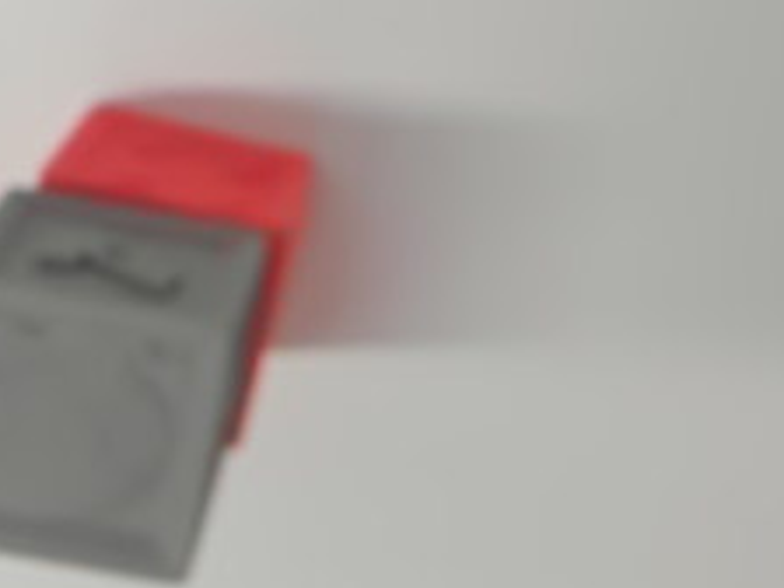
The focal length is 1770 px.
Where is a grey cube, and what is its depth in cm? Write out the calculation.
Location: (89, 320)
Opposite edges: (49, 558), (114, 207)
Span in the image = √((114 − 49)² + (558 − 207)²) = 357 px
Physical span ≈ 7.2 cm
Depth = focal length × physical span / span in the image = 1770 × 7.2 / 357 = 35.7 cm
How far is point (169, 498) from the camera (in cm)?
33.6
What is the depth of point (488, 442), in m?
0.447
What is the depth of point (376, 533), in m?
0.456
